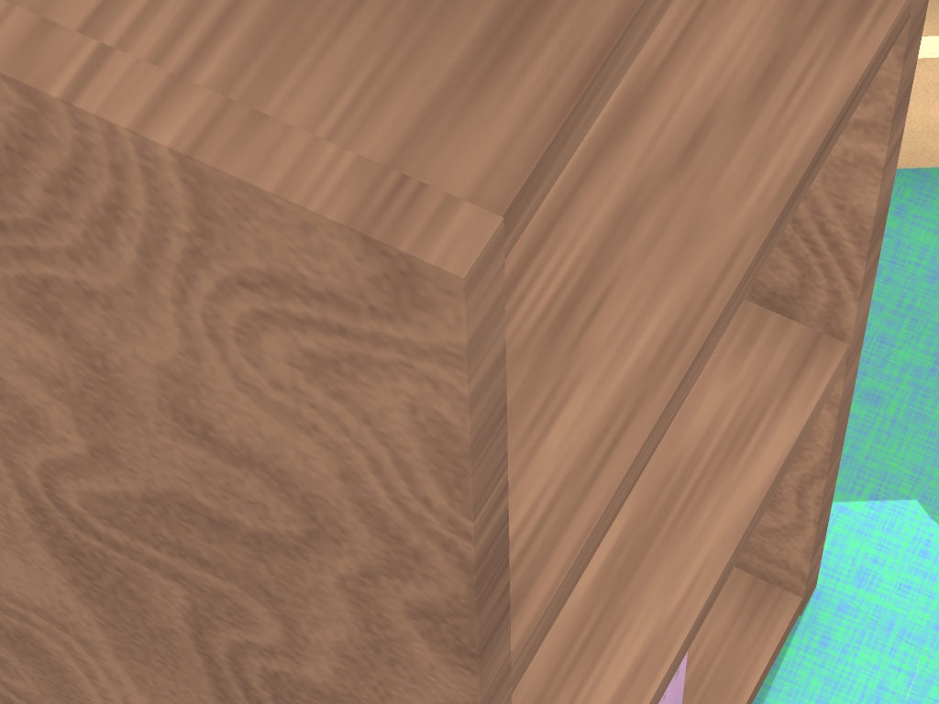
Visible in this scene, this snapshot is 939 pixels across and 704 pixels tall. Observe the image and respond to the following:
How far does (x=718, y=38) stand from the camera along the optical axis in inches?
28.06

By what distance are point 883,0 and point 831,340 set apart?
0.589 ft

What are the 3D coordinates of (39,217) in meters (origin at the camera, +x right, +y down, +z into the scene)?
(-0.083, -0.026, 0.521)

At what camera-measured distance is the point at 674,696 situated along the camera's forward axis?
0.974m

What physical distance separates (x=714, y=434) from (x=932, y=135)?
319 mm

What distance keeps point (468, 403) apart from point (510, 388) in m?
0.165

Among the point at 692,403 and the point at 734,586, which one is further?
the point at 734,586

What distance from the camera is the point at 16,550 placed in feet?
2.213

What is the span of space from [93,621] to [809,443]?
12.89 inches

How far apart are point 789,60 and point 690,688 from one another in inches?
14.14

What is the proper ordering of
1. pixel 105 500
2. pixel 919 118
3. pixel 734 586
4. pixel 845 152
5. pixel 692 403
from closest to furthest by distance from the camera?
pixel 105 500, pixel 845 152, pixel 692 403, pixel 734 586, pixel 919 118

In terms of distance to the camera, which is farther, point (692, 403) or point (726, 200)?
point (692, 403)

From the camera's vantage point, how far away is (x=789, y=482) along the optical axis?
0.961 m

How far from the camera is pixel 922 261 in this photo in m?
1.123

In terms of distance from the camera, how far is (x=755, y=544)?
1.010m

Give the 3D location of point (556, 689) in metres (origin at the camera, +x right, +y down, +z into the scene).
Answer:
(0.026, 0.101, 0.810)

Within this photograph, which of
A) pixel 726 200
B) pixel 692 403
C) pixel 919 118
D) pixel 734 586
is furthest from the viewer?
pixel 919 118

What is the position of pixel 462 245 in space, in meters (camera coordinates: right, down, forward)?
(-0.001, -0.018, 0.461)

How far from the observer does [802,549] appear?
99.5cm

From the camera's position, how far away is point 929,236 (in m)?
1.129

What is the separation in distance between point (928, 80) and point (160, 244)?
25.51 inches

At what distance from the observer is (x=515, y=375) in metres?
0.658
